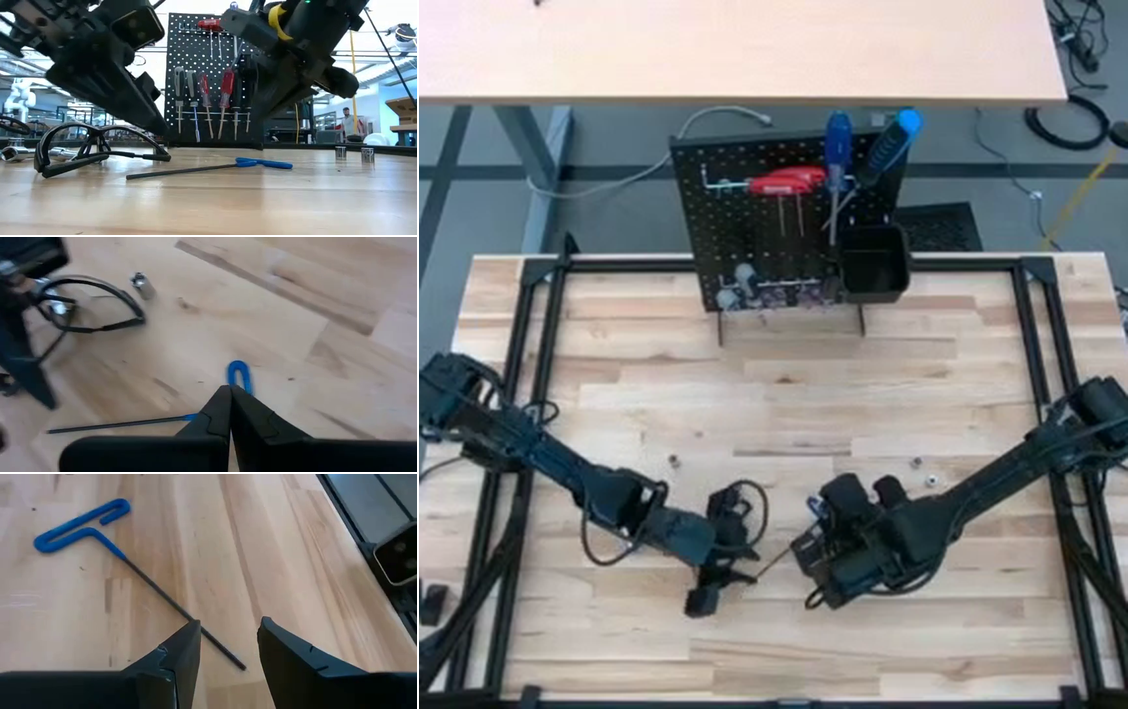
[INFO] claw tip to the blue T-handle at pixel (79, 521) distance: 14.7 centimeters
